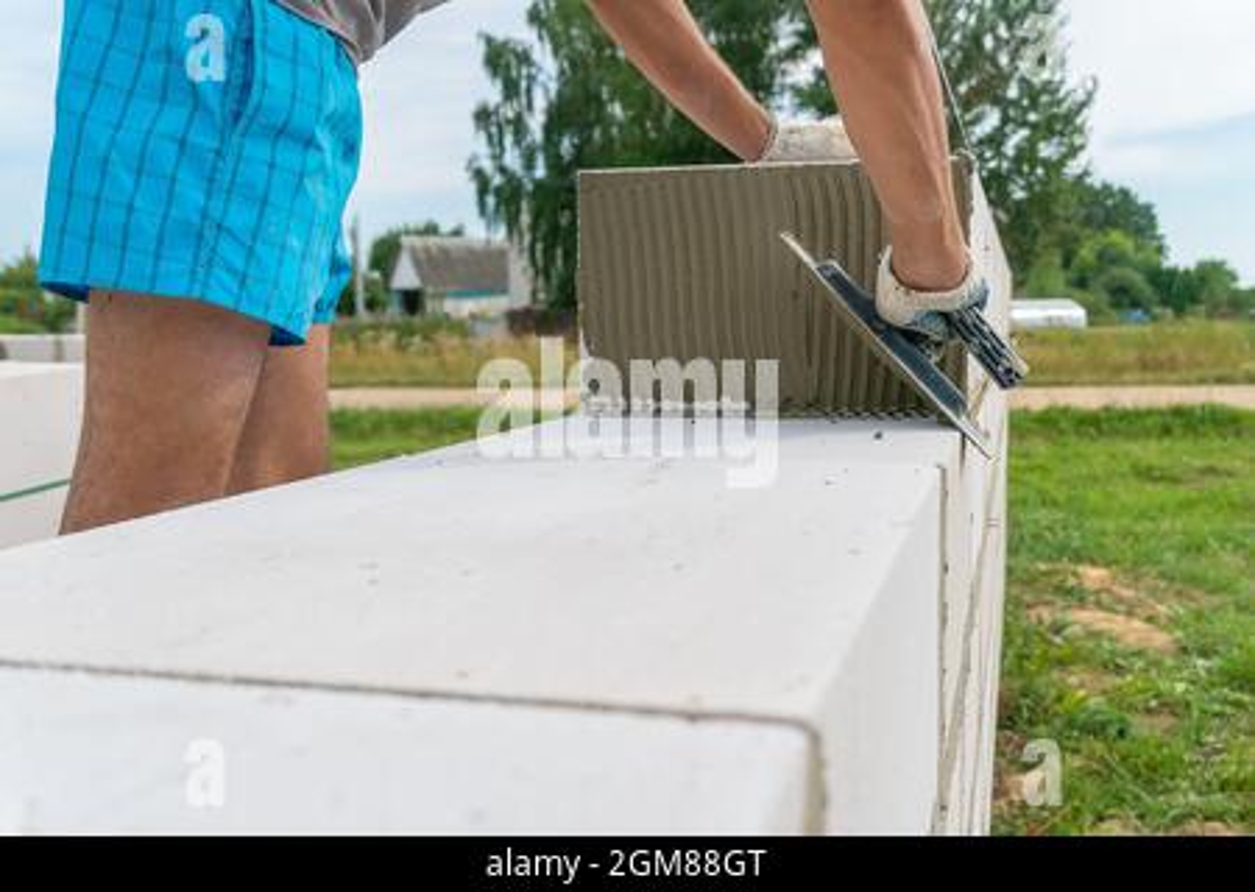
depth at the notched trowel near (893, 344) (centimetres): 182
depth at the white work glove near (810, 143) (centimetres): 201
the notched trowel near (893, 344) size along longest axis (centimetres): 30
